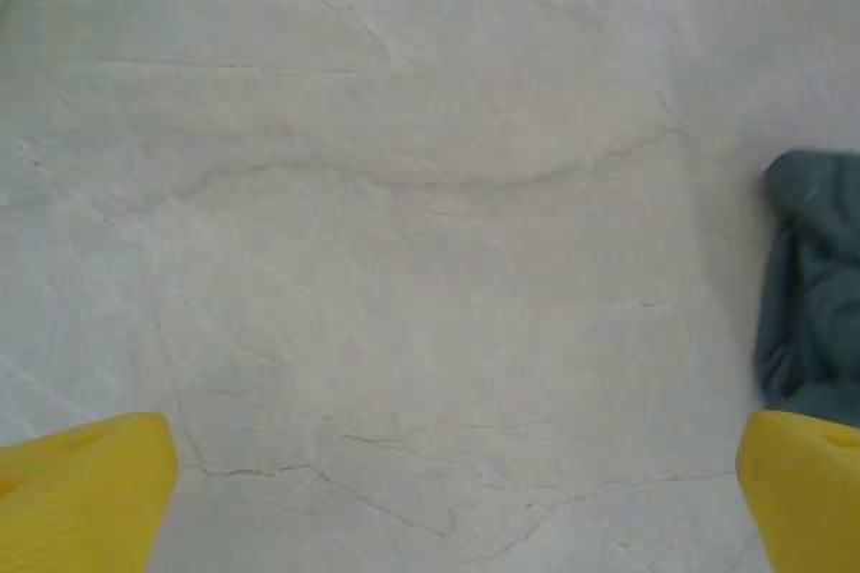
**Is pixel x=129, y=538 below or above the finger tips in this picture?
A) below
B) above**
A)

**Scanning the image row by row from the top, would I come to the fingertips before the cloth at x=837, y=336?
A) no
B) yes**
A)

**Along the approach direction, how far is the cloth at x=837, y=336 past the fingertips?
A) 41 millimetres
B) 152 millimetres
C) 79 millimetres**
B)

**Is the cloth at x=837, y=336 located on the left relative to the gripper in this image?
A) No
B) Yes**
A)

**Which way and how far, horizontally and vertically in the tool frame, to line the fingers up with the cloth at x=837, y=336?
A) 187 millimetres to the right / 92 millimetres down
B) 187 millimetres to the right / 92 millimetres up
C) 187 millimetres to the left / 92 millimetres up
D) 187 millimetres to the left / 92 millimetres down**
A)

